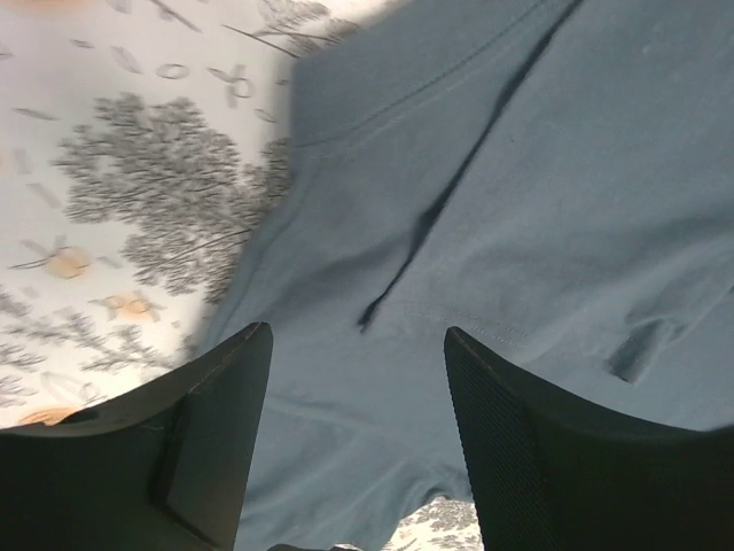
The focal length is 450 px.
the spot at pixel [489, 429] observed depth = 9 centimetres.
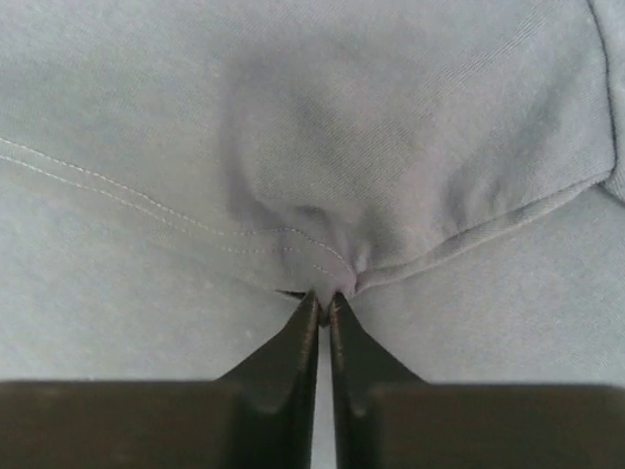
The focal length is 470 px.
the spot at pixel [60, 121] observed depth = 17 centimetres.
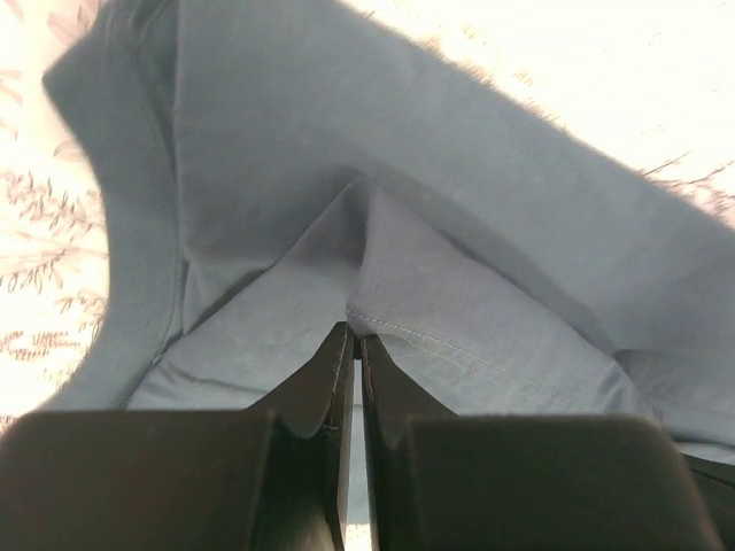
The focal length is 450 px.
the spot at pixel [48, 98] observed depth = 14 centimetres.
